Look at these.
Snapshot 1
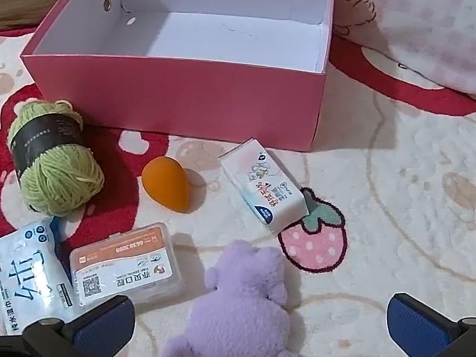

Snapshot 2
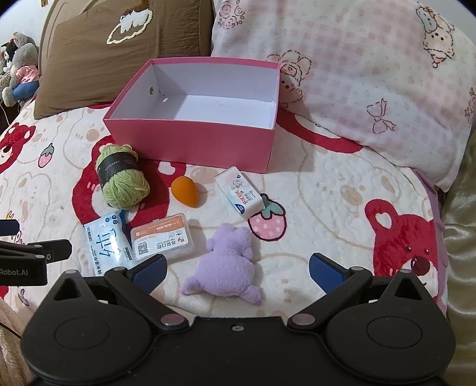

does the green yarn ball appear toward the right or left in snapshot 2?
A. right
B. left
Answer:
B. left
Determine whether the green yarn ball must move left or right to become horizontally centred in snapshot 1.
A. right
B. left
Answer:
A. right
